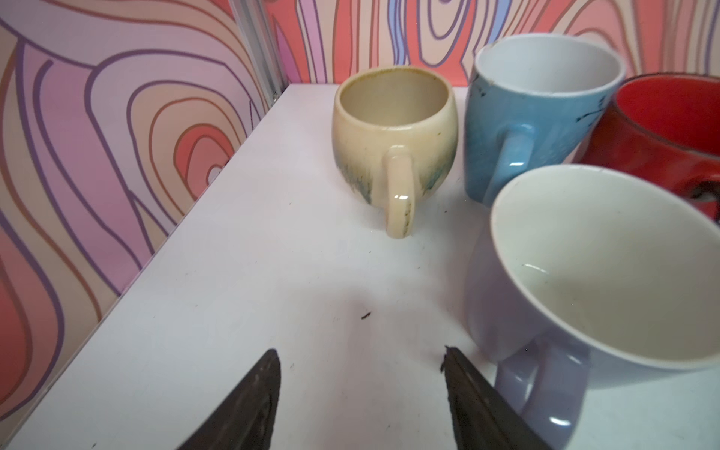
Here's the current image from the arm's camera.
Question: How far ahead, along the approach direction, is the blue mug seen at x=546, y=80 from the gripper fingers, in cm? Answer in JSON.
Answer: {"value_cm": 14.7}

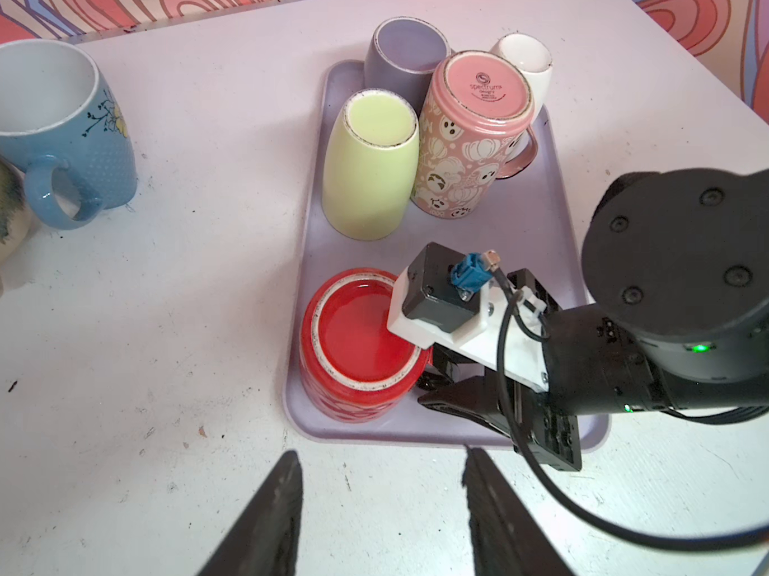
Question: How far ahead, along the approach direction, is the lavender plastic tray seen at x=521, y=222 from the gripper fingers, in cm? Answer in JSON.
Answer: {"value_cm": 30.5}

